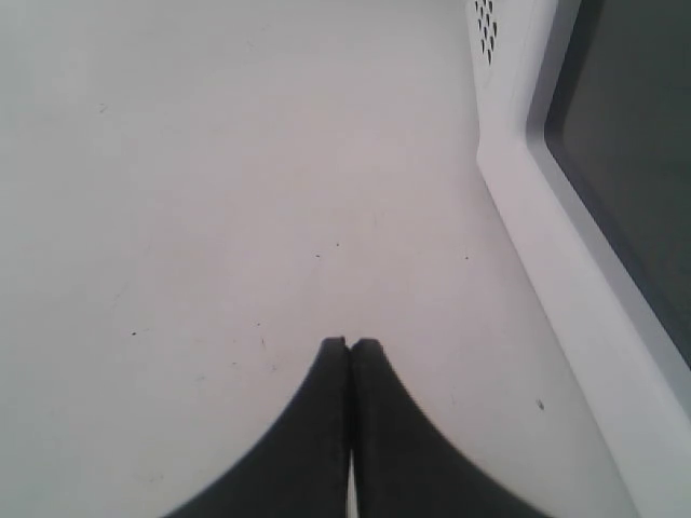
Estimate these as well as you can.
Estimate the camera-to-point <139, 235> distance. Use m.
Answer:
Approx. 0.344 m
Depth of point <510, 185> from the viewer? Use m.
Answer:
Approx. 0.320 m
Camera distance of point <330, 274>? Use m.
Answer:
Approx. 0.318 m
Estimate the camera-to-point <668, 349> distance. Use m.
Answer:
Approx. 0.196 m
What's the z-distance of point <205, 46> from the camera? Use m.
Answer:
Approx. 0.552 m
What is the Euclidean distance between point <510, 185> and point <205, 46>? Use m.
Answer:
Approx. 0.373 m
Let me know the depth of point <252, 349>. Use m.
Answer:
Approx. 0.279 m
